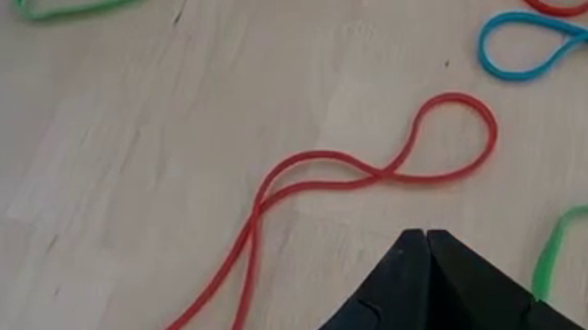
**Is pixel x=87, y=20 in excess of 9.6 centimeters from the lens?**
yes

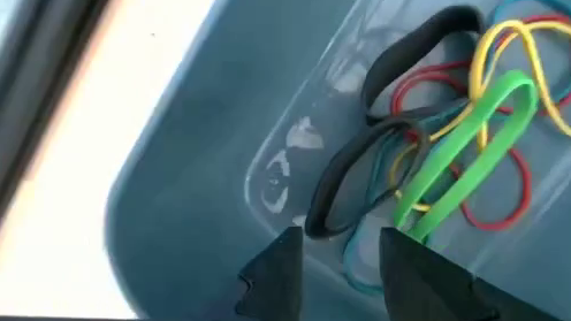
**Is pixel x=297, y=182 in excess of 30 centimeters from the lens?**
no

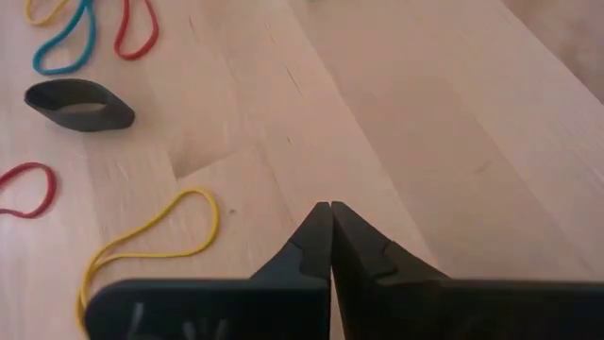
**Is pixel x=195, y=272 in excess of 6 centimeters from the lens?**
yes

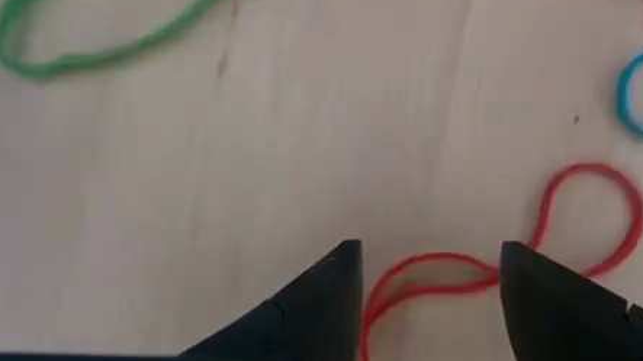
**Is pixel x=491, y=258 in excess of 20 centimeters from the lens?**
no

